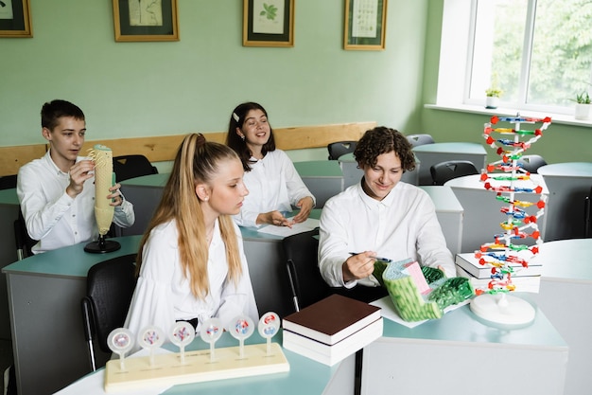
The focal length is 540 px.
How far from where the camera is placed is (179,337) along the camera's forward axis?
52.3 inches

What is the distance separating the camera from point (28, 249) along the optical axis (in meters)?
2.77

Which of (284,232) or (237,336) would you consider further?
(284,232)

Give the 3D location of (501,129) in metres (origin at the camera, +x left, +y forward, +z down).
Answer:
(-0.58, 1.53, -0.19)

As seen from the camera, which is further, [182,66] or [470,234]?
[182,66]

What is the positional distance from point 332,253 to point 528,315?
2.35 feet

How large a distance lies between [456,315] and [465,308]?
0.23 ft

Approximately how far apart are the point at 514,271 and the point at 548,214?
2248 mm

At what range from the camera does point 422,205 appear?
2150 mm

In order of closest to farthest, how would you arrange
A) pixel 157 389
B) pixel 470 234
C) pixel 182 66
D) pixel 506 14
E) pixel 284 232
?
pixel 157 389 → pixel 284 232 → pixel 470 234 → pixel 182 66 → pixel 506 14

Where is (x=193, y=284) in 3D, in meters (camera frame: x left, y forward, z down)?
(0.33, 1.72, 0.28)

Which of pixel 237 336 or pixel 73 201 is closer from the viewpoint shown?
pixel 237 336

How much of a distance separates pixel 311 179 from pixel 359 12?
9.17 feet

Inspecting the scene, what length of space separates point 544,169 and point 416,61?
283 centimetres

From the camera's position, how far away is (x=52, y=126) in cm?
252

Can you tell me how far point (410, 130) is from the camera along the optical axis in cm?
644

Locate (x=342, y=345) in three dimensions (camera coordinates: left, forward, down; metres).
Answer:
(-0.12, 1.37, 0.37)

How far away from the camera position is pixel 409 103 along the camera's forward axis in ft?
20.8

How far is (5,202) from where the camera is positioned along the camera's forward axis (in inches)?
114

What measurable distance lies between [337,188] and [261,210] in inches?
25.8

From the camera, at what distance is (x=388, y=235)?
216cm

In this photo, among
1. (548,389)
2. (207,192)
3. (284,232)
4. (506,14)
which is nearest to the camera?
(548,389)

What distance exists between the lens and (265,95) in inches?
205
